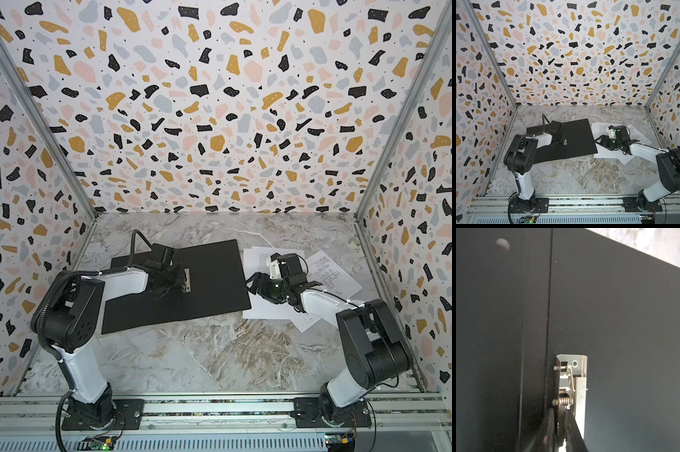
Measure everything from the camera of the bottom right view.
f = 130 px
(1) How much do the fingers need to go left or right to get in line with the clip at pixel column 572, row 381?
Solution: 1.0 centimetres right
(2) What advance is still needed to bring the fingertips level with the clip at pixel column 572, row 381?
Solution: 1.1 centimetres
